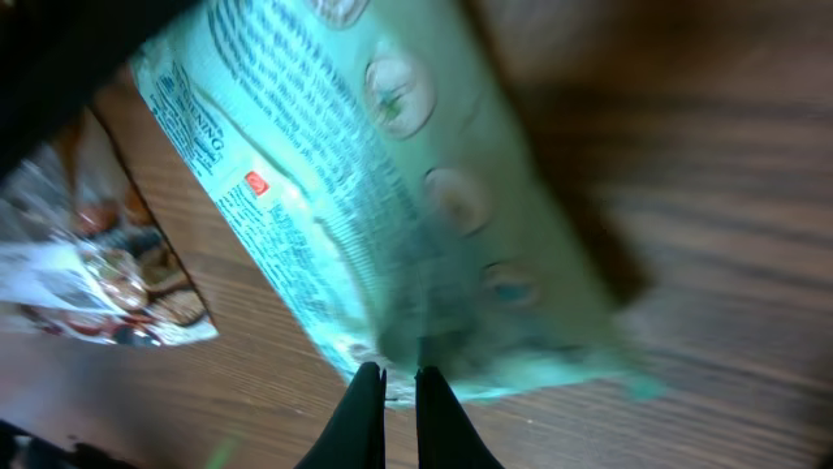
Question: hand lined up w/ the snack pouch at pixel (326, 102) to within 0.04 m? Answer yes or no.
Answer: no

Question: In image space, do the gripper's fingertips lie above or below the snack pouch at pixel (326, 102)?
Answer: below

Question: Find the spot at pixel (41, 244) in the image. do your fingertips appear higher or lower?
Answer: lower

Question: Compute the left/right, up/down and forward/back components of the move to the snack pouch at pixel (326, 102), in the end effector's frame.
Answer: left by 0.019 m, up by 0.059 m, forward by 0.023 m

